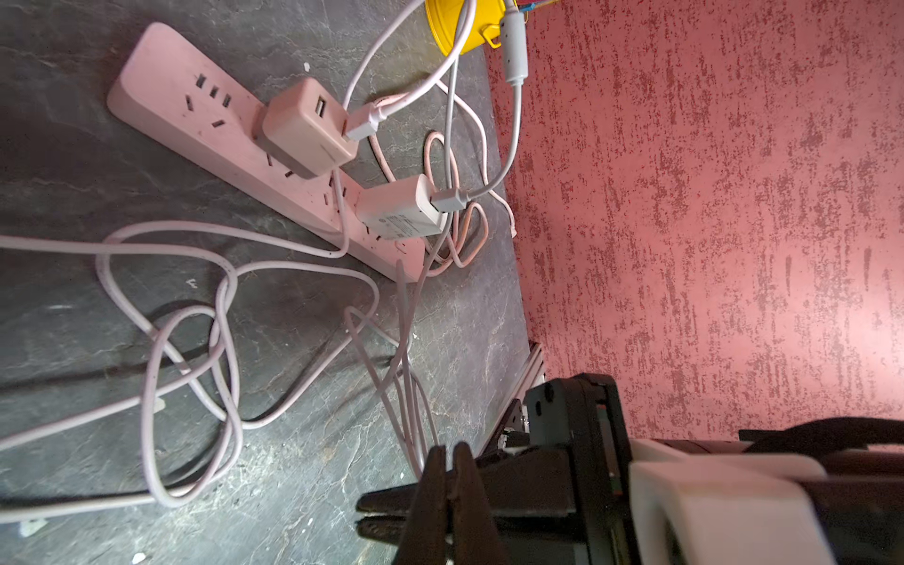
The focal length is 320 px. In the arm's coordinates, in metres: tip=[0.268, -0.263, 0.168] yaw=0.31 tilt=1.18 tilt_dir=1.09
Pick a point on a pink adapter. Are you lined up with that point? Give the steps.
Pink adapter: pixel (306, 126)
Spot straight below the gripper: (198, 417)
Error right in the picture: about -0.002 m
Error up in the picture: about 0.140 m
Picture right, in the arm's axes = (cos(yaw), sin(yaw)) = (cos(0.31), sin(0.31)) = (0.952, 0.305)
Picture up, in the arm's axes = (-sin(yaw), cos(yaw)) = (-0.305, 0.952)
Move = error right * picture right + error up * picture up = -0.002 * (0.952, 0.305) + 0.140 * (-0.305, 0.952) = (-0.045, 0.133) m
Target = tip + move = (0.268, -0.263) + (-0.045, 0.133) = (0.223, -0.130) m
Distance to move = sqrt((-0.045)^2 + 0.133^2) = 0.140 m
Lined up (within 0.02 m)? 0.140 >= 0.02, so no
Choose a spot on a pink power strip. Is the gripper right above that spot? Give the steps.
Pink power strip: pixel (195, 112)
Spot straight below the gripper: (198, 417)
Error right in the picture: about -0.036 m
Error up in the picture: about 0.142 m
Picture right, in the arm's axes = (cos(yaw), sin(yaw)) = (cos(0.31), sin(0.31)) = (0.952, 0.305)
Picture up, in the arm's axes = (-sin(yaw), cos(yaw)) = (-0.305, 0.952)
Move = error right * picture right + error up * picture up = -0.036 * (0.952, 0.305) + 0.142 * (-0.305, 0.952) = (-0.078, 0.124) m
Target = tip + move = (0.268, -0.263) + (-0.078, 0.124) = (0.190, -0.139) m
Distance to move = sqrt((-0.078)^2 + 0.124^2) = 0.146 m
Lined up (within 0.02 m)? 0.146 >= 0.02, so no
